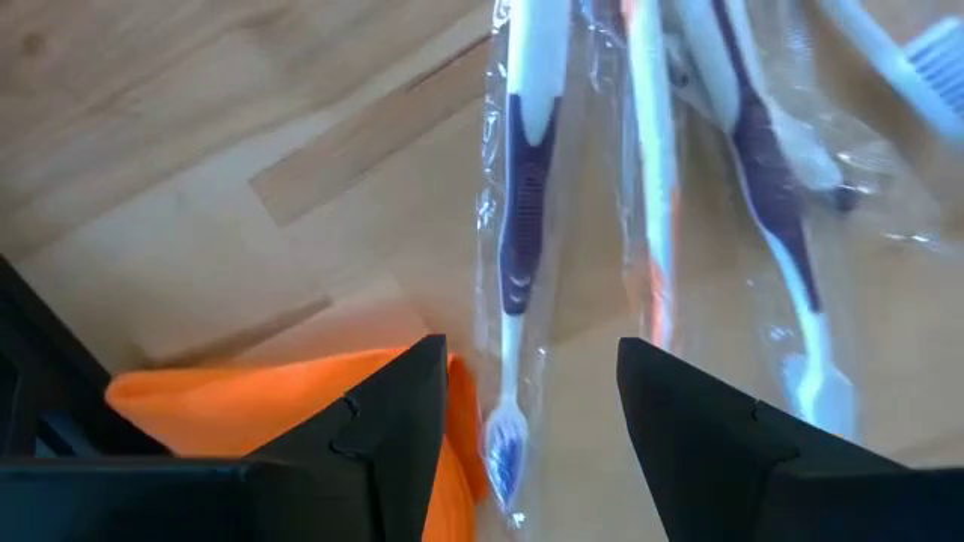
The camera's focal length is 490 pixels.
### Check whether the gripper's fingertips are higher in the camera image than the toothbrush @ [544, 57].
No.

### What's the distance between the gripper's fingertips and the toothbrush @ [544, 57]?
2.9 in.

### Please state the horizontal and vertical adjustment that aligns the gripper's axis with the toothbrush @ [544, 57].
Right: 0.2 in and up: 2.5 in.

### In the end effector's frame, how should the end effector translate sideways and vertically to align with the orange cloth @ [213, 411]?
Left: 3.7 in and down: 1.4 in.

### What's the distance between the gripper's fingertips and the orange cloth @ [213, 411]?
4.1 in.

